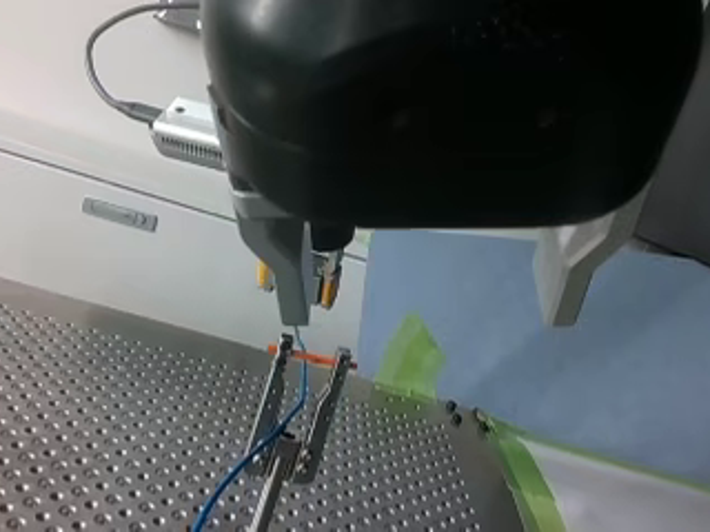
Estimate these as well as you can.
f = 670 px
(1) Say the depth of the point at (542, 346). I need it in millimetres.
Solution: 973 millimetres
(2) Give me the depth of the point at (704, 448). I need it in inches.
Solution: 33.7 inches
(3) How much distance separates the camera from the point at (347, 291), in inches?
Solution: 45.1 inches
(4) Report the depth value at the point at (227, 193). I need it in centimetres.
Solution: 116.3 centimetres
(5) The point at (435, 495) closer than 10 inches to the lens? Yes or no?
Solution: No
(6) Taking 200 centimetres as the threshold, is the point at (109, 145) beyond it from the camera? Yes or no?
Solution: No
